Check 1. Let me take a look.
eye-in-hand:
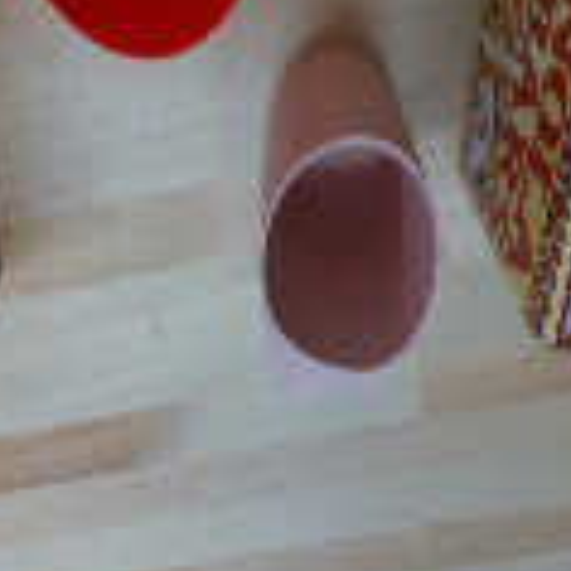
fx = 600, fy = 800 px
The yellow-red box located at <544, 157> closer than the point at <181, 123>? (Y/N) Y.
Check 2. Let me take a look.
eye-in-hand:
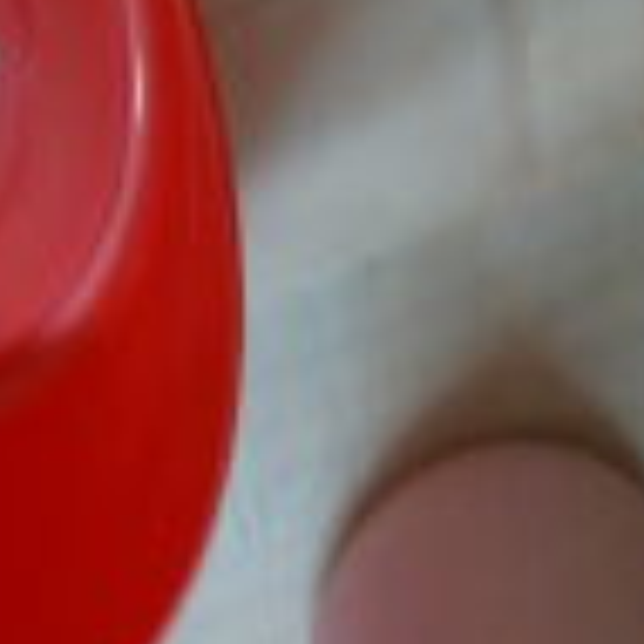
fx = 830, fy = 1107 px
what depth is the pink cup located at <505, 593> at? Roughly 121mm.
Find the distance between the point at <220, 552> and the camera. Approximately 148mm.
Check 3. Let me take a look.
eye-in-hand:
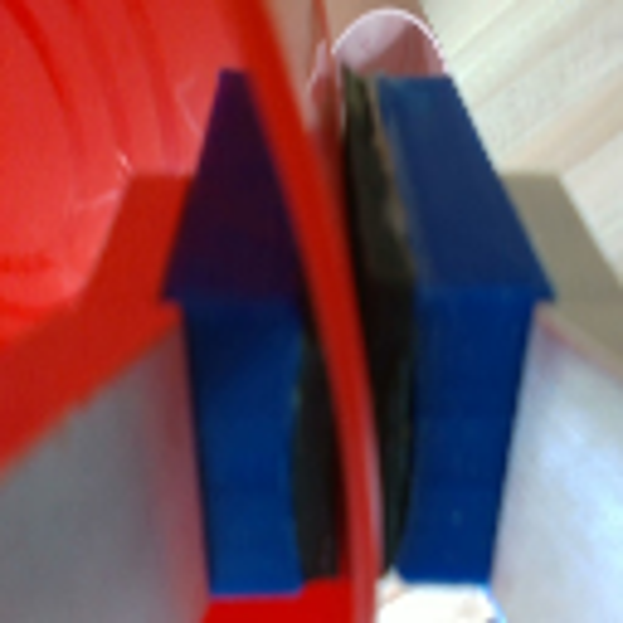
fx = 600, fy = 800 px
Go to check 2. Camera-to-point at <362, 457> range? 140mm or so.
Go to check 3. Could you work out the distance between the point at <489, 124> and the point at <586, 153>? Somewhere around 73mm.
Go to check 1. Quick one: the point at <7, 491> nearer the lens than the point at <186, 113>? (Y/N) N.
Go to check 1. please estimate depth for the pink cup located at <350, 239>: 323mm, roughly.
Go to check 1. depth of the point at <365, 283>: I'd estimate 287mm.
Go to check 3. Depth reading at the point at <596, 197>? Roughly 447mm from the viewpoint.
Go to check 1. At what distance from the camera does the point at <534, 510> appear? 406mm or so.
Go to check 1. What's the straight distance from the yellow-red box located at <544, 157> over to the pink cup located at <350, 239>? 116mm
